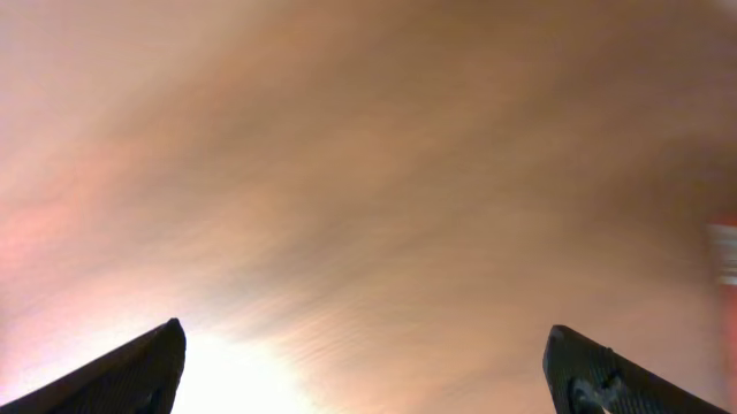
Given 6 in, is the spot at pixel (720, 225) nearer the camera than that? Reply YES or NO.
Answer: NO
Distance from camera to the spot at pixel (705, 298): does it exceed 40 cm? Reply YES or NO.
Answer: NO
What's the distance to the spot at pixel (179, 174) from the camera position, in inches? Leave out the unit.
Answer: 13.4
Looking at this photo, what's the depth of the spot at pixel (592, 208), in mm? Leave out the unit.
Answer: 238
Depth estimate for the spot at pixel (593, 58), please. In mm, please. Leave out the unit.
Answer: 261
